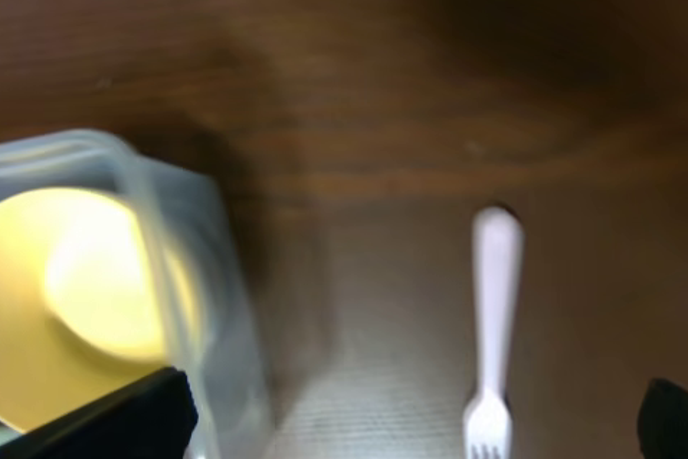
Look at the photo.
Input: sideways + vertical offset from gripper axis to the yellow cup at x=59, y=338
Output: 19.4 cm left; 8.4 cm down
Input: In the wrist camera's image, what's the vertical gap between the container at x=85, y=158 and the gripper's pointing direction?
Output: 2.6 cm up
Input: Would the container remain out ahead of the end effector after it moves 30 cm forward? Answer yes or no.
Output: no
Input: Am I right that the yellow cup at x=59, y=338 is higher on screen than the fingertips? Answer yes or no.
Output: yes
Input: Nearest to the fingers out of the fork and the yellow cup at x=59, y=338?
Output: the fork
